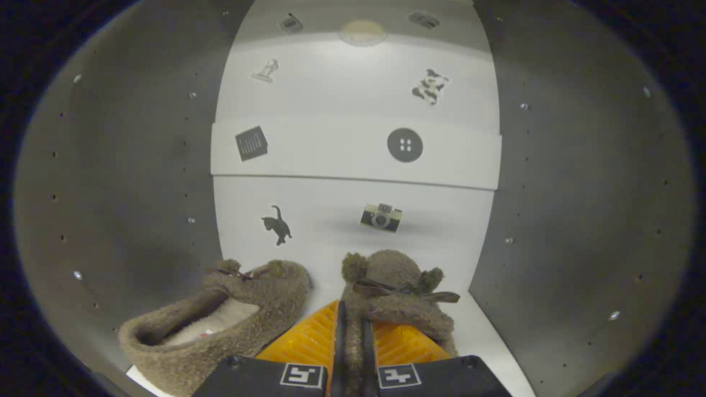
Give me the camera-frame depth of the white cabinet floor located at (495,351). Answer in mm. Looks like 135 mm.
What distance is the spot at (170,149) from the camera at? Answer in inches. Somewhere near 6.6 in.
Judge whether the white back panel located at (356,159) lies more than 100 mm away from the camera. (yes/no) Yes
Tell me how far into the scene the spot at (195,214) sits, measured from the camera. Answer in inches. Somewhere near 8.6 in.
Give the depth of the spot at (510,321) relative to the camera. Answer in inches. About 6.0 in.
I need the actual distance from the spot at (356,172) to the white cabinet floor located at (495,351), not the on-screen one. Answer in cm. The distance is about 25.7 cm.
